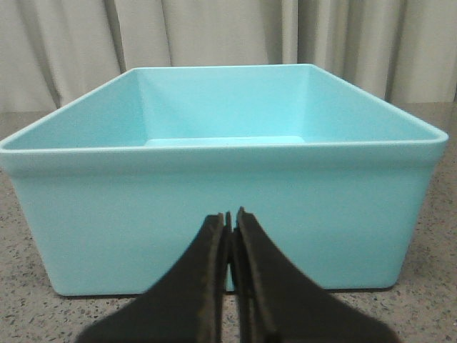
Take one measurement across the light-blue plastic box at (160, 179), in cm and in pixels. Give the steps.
Real size ~ 21.8 cm
Edge pixels: (12, 183), (431, 173)
Size in the image = sqrt((431 - 12)**2 + (183 - 173)**2) = 419 px
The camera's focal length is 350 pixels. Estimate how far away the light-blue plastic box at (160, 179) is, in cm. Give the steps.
Depth = focal length * real size / size in the image = 350 * 21.8 / 419 = 18.2 cm
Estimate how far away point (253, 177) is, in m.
0.183
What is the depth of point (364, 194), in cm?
18.7
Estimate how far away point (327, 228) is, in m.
0.197
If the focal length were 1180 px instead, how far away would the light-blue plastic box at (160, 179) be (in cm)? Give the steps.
Depth = focal length * real size / size in the image = 1180 * 21.8 / 419 = 61.4 cm
